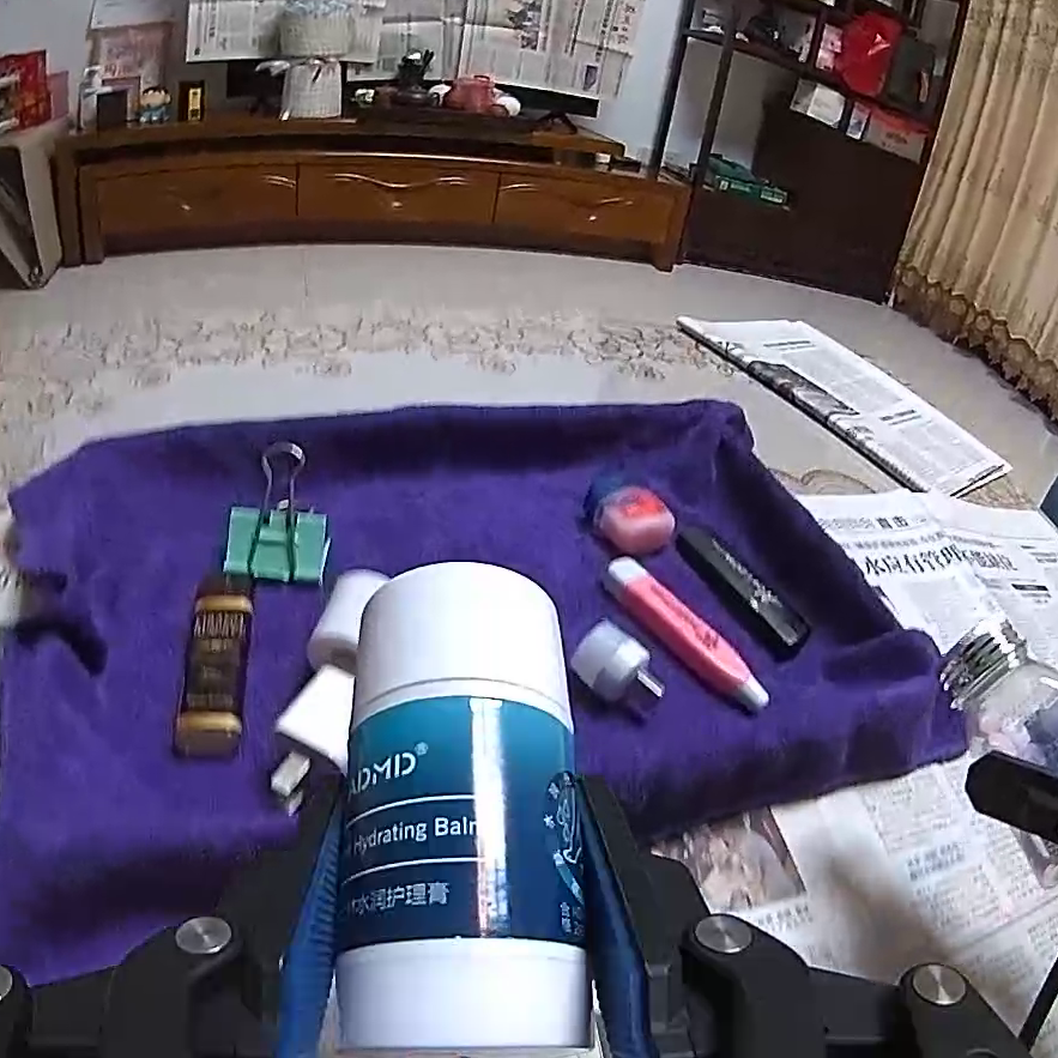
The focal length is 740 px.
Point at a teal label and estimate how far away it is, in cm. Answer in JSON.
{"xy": [460, 811], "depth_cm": 9.1}
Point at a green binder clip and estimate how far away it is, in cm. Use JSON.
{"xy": [274, 540], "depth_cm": 29.5}
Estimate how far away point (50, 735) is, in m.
0.197
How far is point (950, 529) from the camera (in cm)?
40.2
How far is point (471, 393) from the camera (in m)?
0.443
